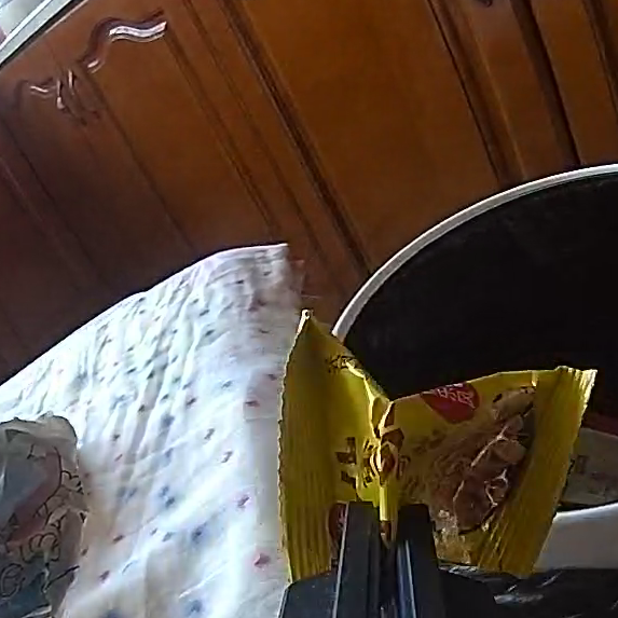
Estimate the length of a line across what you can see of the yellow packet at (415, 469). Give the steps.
True size ≈ 5.5 cm
Edges: (280, 442), (560, 499)
Size in the image = √((560 − 280)² + (499 − 442)²) = 286 px
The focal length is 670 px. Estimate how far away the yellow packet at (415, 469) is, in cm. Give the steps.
Depth = focal length × true size ÷ size in the image = 670 × 5.5 ÷ 286 = 12.9 cm
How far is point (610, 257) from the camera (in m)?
0.331
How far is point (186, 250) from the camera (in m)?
1.373
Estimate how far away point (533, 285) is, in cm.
34.6
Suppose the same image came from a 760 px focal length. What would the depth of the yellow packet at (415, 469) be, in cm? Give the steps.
Depth = focal length × true size ÷ size in the image = 760 × 5.5 ÷ 286 = 14.6 cm
